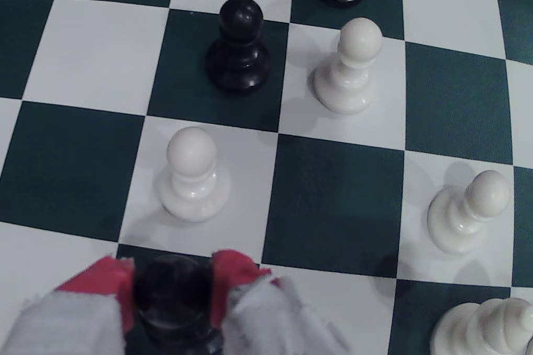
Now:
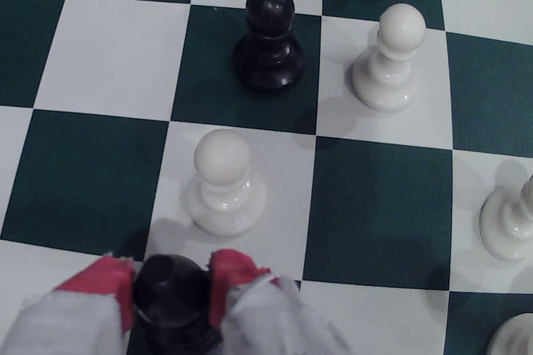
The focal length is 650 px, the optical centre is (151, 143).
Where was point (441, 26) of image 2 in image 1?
[401, 36]
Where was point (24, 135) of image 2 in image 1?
[13, 124]
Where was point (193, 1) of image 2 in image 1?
[172, 5]
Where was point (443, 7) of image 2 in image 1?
[404, 17]
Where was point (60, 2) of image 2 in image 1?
[50, 2]
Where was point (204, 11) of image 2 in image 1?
[182, 15]
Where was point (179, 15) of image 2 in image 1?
[158, 18]
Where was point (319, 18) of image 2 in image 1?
[287, 25]
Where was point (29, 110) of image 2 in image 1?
[18, 102]
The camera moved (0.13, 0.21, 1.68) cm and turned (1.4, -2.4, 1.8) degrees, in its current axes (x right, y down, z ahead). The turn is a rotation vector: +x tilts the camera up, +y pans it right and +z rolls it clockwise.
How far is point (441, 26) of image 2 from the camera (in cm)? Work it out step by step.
In image 1: (401, 36)
Lens distortion: too large to triangulate
Depth ≈ 16.5 cm
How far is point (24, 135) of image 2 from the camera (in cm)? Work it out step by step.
In image 1: (13, 124)
Lens distortion: small
With the camera's turn undone = (13, 124) rotated by (-1.4, 2.4, -1.8) degrees = (41, 144)
Shift in x = 41 - 24 = 17 px
Pixels from centre = 41 - 151 = -110 px
Depth = (focal length * move right - pixels from centre * move ahead) / shift = (650 * 0.13 - (-110) * 1.68) / 17 = (84.5 - (-184.8)) / 17 = 269.3 / 17 = 15.8 cm
